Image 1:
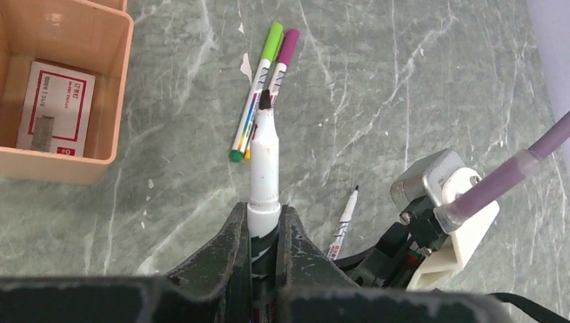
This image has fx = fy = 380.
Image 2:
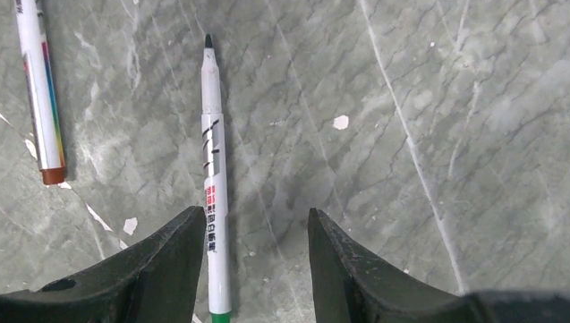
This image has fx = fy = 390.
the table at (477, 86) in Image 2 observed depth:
18.4 centimeters.
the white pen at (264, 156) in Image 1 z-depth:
10.4 centimeters.
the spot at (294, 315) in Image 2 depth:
18.9 centimeters.
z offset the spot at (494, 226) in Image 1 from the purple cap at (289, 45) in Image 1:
14.3 centimeters.
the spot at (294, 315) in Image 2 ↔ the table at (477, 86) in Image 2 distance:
14.0 centimeters.
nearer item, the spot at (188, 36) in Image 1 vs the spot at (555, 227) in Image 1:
The spot at (188, 36) in Image 1.
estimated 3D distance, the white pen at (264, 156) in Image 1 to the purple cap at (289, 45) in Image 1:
28.1 centimeters.
